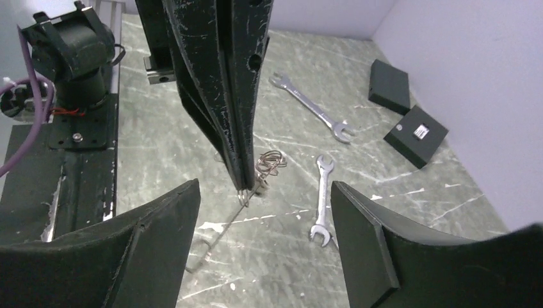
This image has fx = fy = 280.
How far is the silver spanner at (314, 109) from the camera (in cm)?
61.7
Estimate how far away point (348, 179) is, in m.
0.513
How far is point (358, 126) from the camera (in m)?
0.609
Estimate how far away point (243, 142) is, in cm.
16.7
